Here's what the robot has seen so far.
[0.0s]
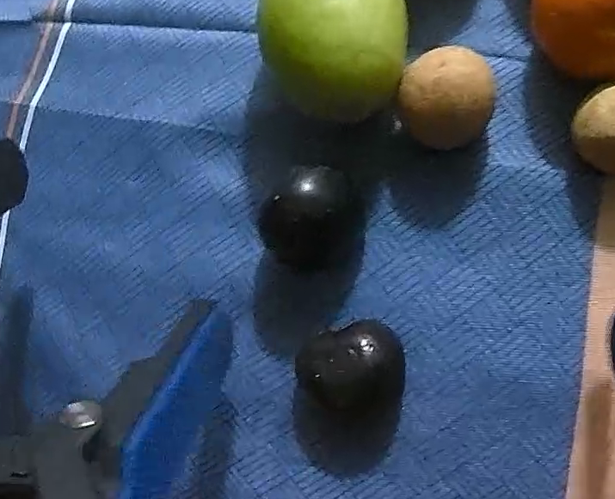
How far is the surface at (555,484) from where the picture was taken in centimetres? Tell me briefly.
Depth: 11.9 centimetres.

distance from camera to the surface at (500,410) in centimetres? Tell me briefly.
12.5 centimetres.

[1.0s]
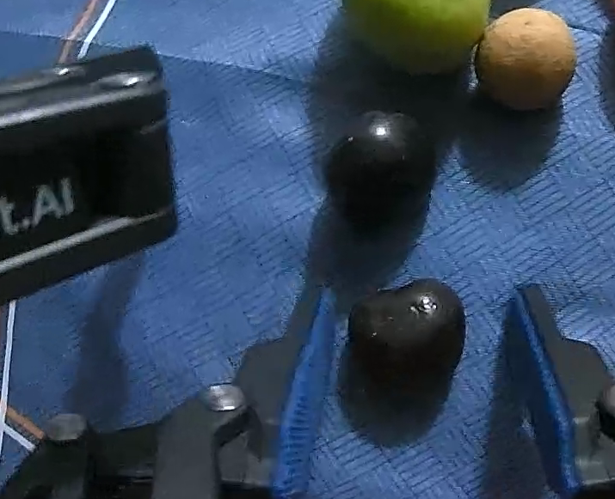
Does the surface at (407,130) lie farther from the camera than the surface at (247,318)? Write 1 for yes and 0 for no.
0

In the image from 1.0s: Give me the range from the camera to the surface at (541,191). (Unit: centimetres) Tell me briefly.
Around 12.2 centimetres.

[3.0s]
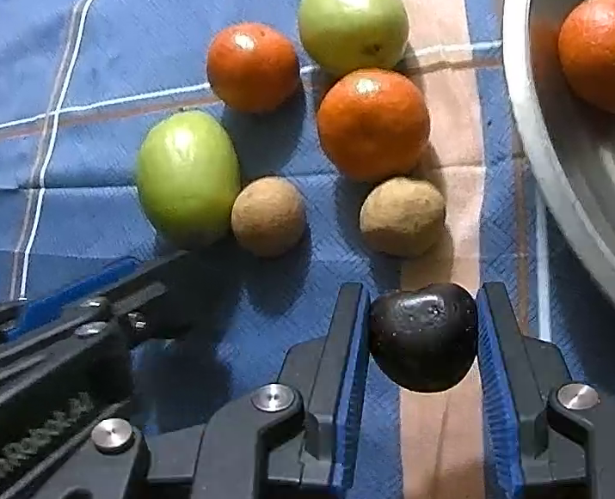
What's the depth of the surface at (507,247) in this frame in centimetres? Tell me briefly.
Roughly 15.8 centimetres from the viewpoint.

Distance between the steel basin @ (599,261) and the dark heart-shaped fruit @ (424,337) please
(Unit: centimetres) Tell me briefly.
Roughly 5.0 centimetres in a straight line.

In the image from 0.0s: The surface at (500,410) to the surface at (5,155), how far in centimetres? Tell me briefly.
Around 14.6 centimetres.

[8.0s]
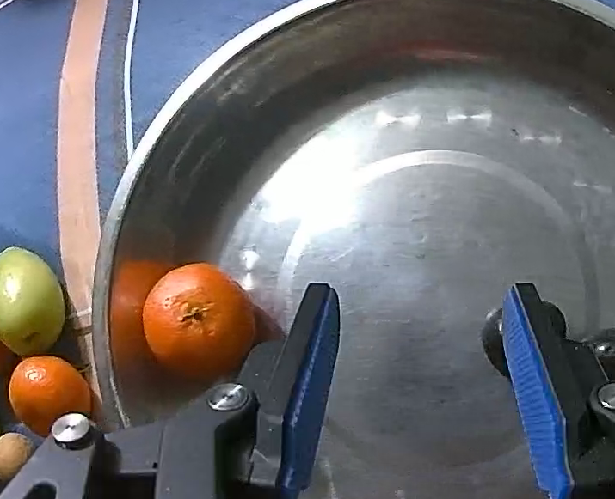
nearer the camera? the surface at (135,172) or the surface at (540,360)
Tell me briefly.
Going with the surface at (540,360).

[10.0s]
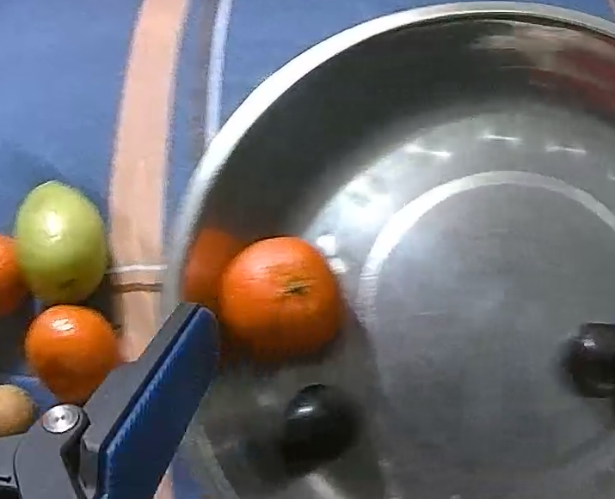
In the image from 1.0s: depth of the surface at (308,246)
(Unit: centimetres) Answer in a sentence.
That's 13.8 centimetres.

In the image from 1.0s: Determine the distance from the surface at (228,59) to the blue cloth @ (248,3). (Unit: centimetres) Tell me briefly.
Best guess: 2.0 centimetres.

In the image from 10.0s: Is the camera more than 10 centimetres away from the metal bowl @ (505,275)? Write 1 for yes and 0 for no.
1

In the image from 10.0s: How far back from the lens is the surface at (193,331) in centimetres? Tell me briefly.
11.2 centimetres, roughly.

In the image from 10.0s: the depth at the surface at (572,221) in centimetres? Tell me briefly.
Roughly 18.3 centimetres.

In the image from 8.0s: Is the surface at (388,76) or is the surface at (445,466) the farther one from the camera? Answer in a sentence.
The surface at (388,76) is further.

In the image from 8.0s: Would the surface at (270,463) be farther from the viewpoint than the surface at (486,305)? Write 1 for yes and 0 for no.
0

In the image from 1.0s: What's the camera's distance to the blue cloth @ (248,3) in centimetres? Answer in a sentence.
It's roughly 15.1 centimetres from the lens.

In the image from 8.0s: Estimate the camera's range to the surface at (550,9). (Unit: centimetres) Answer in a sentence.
I'd estimate 15.5 centimetres.

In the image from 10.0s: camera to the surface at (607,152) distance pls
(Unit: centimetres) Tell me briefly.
Looks like 18.6 centimetres.

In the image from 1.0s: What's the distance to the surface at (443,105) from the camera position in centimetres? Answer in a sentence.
It's roughly 13.1 centimetres from the lens.

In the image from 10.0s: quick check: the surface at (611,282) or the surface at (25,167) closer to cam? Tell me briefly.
Closer: the surface at (611,282)

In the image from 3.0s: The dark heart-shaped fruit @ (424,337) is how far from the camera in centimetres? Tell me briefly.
Estimated at 11.0 centimetres.

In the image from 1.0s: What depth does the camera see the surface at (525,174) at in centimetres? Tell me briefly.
Roughly 12.3 centimetres from the viewpoint.

